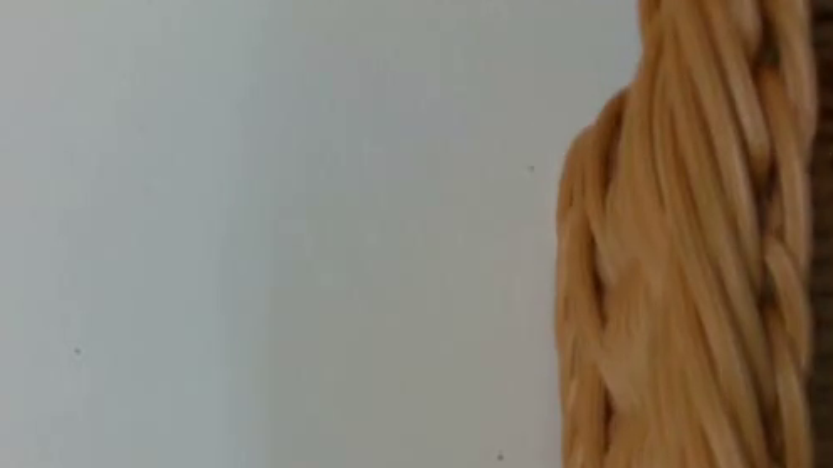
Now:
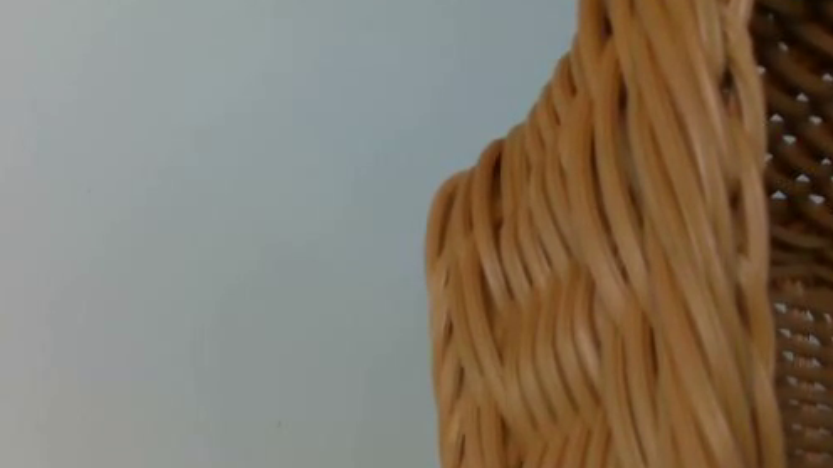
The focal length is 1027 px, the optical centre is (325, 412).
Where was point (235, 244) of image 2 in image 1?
out of view
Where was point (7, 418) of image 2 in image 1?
[0, 200]
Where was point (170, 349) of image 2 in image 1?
[299, 41]
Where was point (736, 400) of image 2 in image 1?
moved
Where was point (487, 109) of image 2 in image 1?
out of view
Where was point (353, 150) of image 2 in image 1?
out of view
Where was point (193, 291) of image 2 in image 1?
out of view
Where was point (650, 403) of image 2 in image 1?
moved
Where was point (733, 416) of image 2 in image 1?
moved
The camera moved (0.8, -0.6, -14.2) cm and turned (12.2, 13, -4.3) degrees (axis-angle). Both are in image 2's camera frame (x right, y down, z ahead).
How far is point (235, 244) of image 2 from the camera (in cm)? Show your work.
In image 1: out of view, so can't triangulate
Depth ≈ 33.7 cm
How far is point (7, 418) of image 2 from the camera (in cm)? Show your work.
In image 1: (0, 200)
Lens distortion: small
With the camera's turn undone = (0, 200) rotated by (-12.2, -13, 4.3) degrees = (-259, 377)
Shift in x = -259 - 7 = -266 px
Pixels from centre = -259 - 325 = -584 px
Depth = (focal length * move right - pixels from centre * move ahead) / shift = (1027 * 0.8 - (-584) * (-14.2)) / (-266) = (821.6 - 8292.8) / (-266) = -7471.2 / (-266) = 28.1 cm
